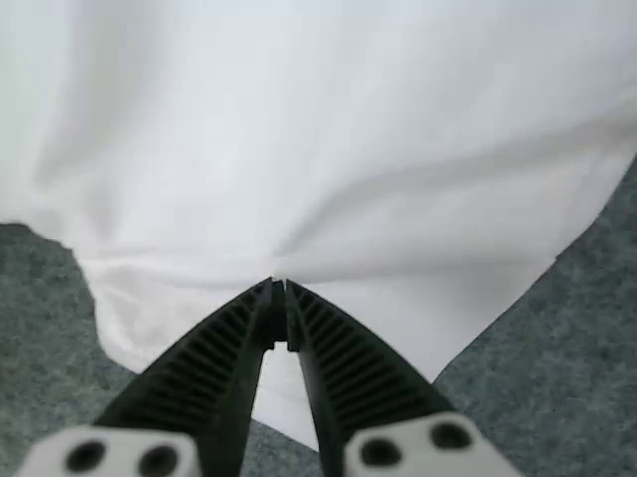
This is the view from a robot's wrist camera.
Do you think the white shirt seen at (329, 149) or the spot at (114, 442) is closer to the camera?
the spot at (114, 442)

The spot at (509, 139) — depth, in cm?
13.1cm

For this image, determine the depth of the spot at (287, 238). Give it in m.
0.145m

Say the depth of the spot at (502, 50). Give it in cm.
12.2cm

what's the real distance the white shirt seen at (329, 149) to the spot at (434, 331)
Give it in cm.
7.5cm

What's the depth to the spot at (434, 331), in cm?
15.9cm

